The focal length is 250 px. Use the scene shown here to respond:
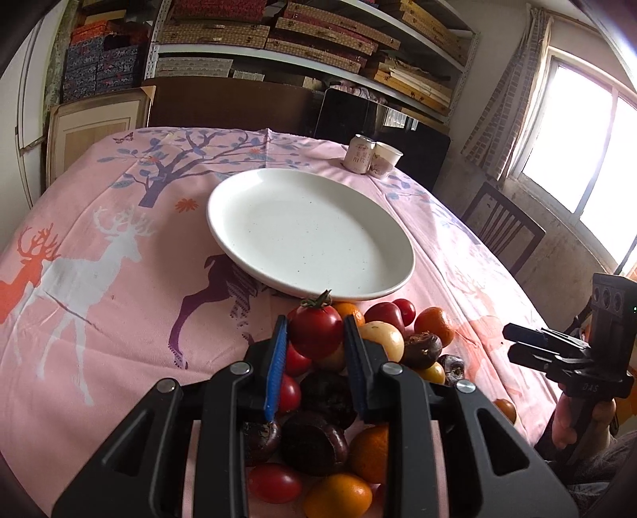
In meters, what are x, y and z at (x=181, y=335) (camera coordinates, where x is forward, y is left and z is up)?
(0.166, 0.105, -0.057)

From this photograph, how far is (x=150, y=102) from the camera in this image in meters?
0.76

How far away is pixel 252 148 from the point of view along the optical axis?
51.0 centimetres

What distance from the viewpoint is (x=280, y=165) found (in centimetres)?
47.3

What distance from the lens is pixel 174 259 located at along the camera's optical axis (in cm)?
21.7

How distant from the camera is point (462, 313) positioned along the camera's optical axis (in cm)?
27.9

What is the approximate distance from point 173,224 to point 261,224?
109 millimetres

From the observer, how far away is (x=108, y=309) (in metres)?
0.15

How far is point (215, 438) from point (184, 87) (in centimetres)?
132.7

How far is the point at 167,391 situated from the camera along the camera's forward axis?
0.198 feet

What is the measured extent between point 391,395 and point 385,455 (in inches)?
2.90

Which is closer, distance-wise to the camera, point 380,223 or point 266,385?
point 266,385

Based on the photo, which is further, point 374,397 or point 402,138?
point 402,138

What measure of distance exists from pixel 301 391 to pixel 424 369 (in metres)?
0.10

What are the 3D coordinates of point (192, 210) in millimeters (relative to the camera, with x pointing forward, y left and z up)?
(279, 156, 67)

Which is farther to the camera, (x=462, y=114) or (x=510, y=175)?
(x=462, y=114)

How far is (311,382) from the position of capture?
152 millimetres
